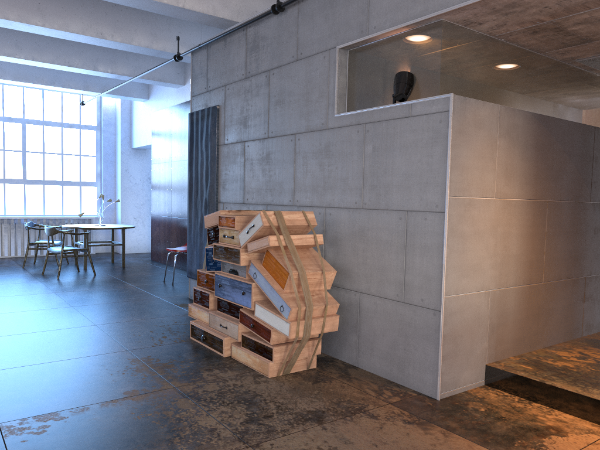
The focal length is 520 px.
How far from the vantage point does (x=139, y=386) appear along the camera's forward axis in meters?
3.80

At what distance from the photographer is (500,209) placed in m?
3.98

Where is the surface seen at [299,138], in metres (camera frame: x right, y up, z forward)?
(-0.22, 0.94, 4.98)

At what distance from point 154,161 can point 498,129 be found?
8.60m

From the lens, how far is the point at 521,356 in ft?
13.9

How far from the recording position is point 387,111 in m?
4.03

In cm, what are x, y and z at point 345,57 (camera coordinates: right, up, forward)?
(21, 156, 454)

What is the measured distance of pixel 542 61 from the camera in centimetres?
454

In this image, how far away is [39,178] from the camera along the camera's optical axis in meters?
11.6

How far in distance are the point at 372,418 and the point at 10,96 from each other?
11.3m

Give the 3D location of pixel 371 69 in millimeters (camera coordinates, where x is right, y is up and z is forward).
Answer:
(407, 1389, 4319)

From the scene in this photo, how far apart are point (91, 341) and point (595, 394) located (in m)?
4.26

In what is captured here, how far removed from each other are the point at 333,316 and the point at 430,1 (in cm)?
242

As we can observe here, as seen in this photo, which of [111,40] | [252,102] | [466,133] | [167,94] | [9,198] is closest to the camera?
[466,133]

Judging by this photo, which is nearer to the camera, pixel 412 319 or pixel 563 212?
pixel 412 319

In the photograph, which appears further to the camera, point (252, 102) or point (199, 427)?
point (252, 102)

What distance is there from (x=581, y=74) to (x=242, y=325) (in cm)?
395

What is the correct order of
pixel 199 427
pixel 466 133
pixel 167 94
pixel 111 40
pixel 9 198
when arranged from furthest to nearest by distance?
1. pixel 9 198
2. pixel 167 94
3. pixel 111 40
4. pixel 466 133
5. pixel 199 427

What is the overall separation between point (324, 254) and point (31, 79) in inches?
324

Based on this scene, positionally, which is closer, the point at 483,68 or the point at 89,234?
the point at 483,68

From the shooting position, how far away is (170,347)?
4804 mm

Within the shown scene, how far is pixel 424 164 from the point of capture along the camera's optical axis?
3741mm

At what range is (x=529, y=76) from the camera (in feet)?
14.5
